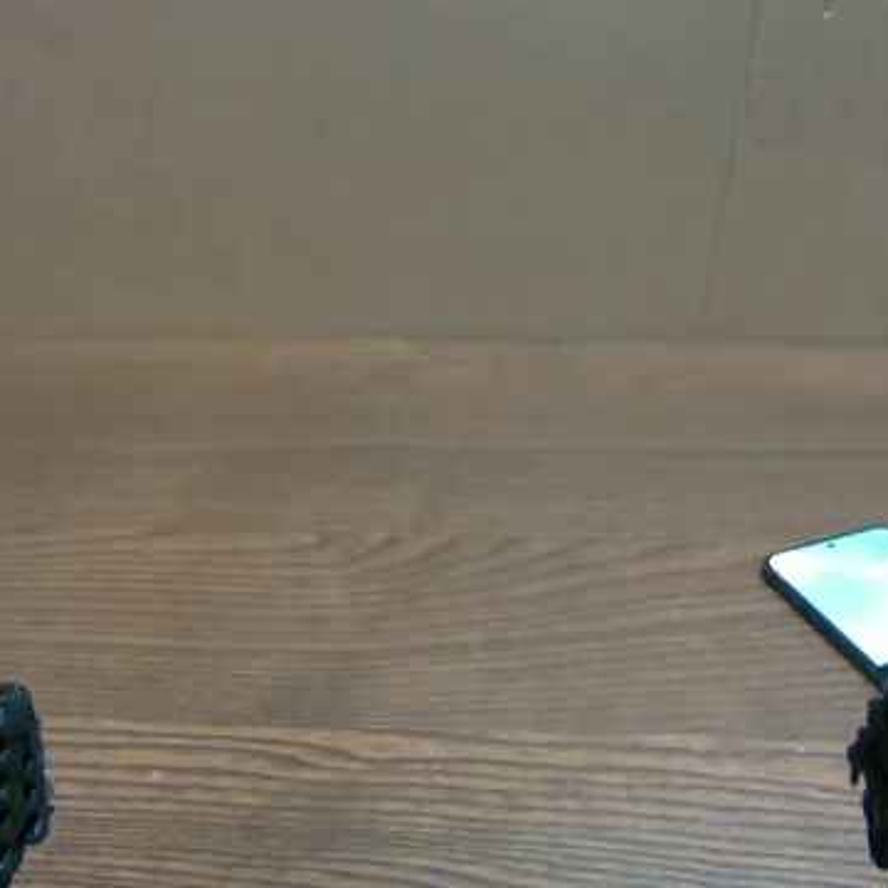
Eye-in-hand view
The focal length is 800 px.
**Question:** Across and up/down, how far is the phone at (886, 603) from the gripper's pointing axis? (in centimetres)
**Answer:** It's 19.7 cm to the right and 13.9 cm down.

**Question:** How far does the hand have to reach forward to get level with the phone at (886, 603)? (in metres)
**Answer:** Close to 0.208 m.

